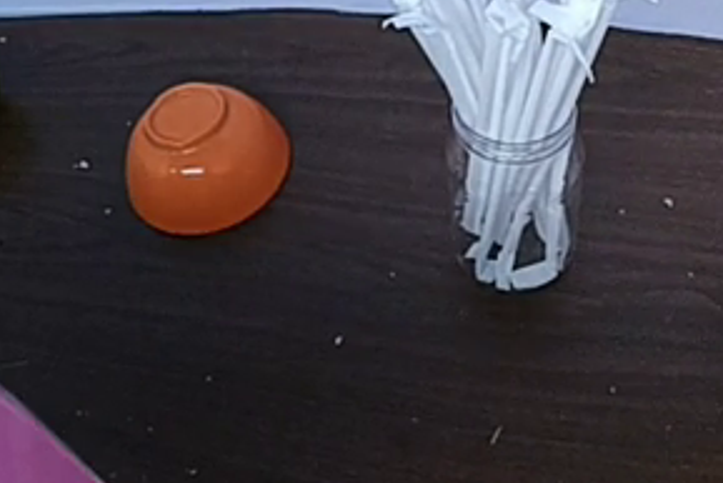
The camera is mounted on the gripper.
To slide the orange bowl at (208, 148) to the horizontal centre of the photo, which way should it move, right or left?
=> Right
The orange bowl at (208, 148) sits toward which compass direction, west or east, if this photo was taken with the camera level and looking north?
=> West
